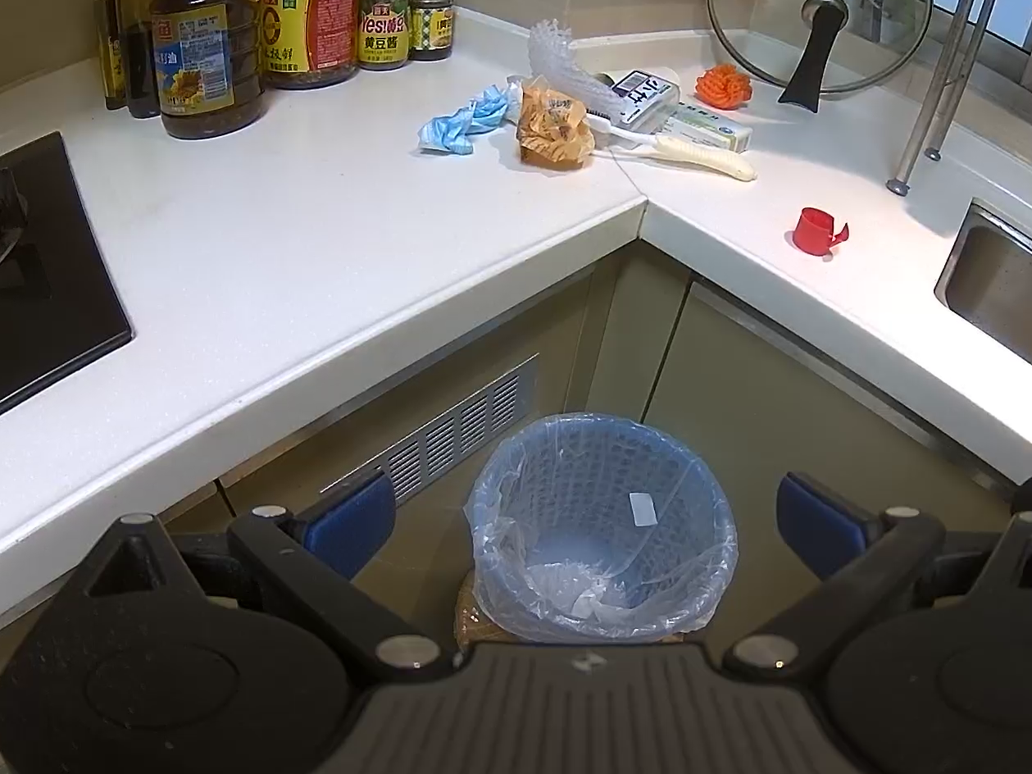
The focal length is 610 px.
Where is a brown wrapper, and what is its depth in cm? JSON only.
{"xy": [555, 136], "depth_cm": 48.2}
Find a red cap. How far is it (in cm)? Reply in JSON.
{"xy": [815, 236], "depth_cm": 46.7}
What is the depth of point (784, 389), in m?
0.503
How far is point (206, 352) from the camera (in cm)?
29.2
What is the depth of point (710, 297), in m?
0.519
